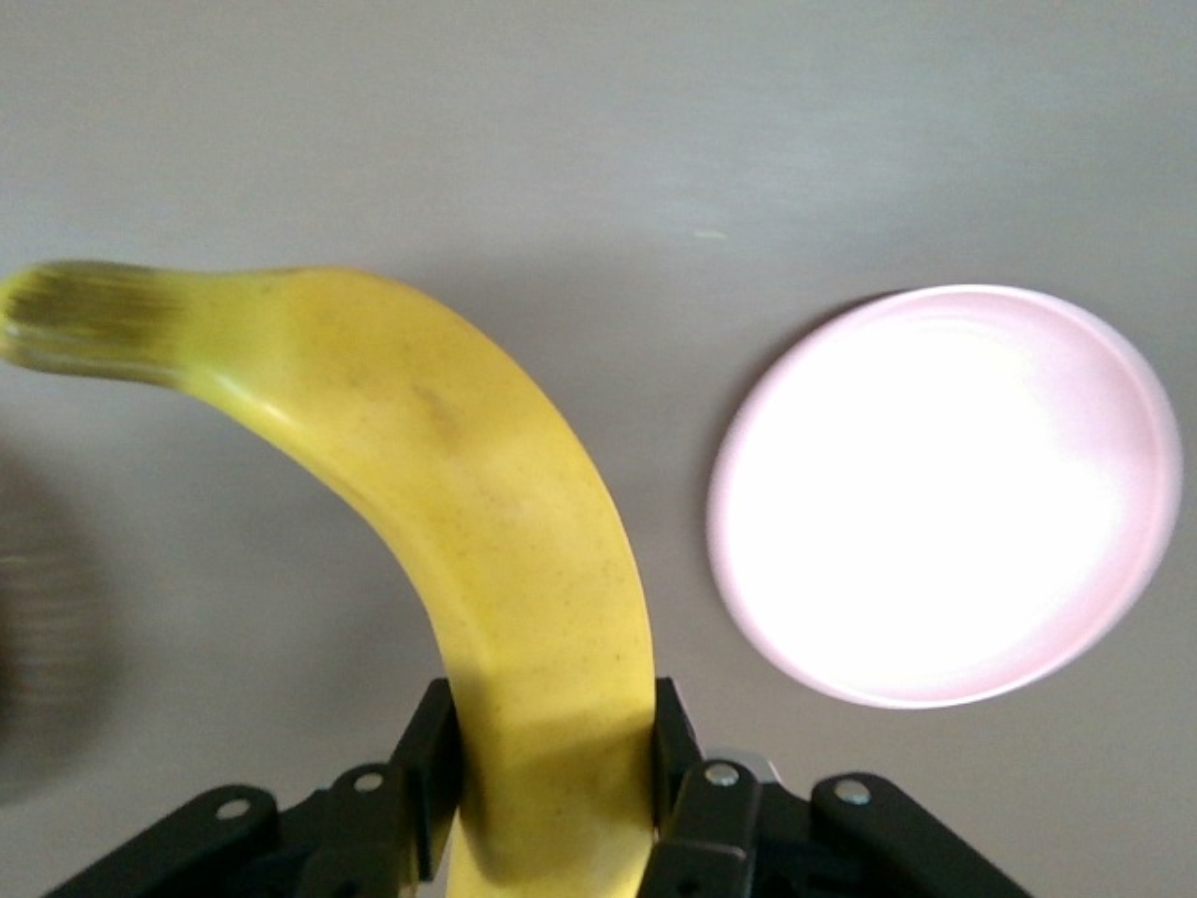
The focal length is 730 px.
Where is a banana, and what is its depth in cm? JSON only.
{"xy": [343, 365], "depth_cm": 11.3}
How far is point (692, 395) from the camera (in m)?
0.328
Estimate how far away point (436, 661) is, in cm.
36.6
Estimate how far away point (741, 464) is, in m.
0.317
